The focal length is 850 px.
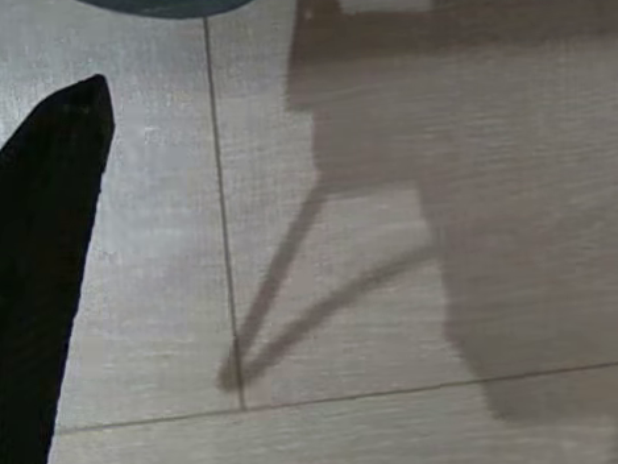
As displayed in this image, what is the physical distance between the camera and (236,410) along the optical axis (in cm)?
31.9

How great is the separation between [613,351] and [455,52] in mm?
130

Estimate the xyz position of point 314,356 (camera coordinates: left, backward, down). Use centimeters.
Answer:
(-0.2, -31.5, 4.4)

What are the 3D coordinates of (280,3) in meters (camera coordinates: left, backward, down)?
(0.010, -0.283, -0.078)

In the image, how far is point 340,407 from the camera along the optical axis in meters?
0.321

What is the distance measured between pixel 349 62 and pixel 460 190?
61mm

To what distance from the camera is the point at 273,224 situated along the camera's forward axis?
0.992ft

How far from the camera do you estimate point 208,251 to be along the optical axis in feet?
0.995

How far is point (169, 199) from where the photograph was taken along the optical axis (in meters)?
0.298

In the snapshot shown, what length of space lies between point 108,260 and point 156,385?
49mm

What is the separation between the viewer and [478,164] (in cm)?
30.2

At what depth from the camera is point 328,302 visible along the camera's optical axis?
0.311 m

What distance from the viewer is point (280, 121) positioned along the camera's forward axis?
293mm

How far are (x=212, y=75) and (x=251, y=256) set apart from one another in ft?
0.213

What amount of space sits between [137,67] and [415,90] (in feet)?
0.313

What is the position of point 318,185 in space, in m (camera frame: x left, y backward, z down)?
(-0.003, -0.300, -0.017)

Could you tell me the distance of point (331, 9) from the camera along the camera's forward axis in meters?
0.285
